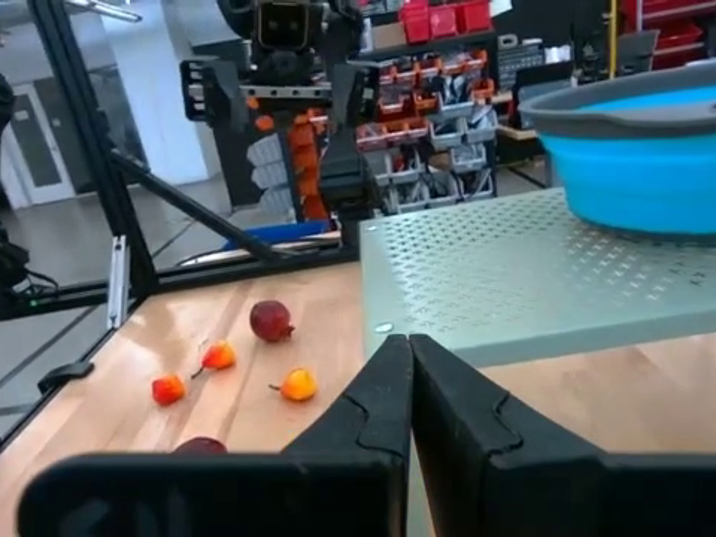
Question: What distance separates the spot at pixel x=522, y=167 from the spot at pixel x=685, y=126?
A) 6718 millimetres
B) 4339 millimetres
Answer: B

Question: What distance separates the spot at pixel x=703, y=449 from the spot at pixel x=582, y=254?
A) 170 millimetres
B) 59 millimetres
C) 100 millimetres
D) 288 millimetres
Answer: A

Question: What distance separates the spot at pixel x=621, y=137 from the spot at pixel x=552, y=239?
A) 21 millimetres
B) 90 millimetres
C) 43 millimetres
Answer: B

